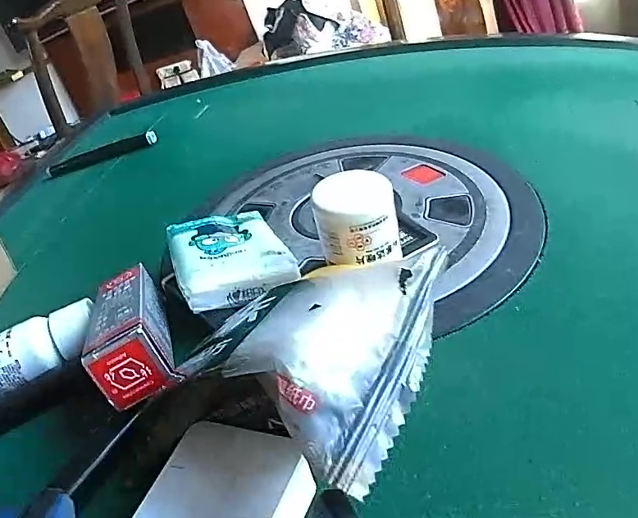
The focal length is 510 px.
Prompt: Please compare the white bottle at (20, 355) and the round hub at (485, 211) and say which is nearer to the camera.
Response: white bottle

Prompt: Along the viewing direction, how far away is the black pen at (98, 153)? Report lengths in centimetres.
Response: 52.8

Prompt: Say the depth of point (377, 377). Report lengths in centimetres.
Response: 13.5

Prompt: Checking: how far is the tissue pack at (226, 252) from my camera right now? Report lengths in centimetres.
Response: 24.0

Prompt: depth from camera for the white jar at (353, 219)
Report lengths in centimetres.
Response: 19.6

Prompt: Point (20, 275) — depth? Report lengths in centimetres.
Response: 34.9

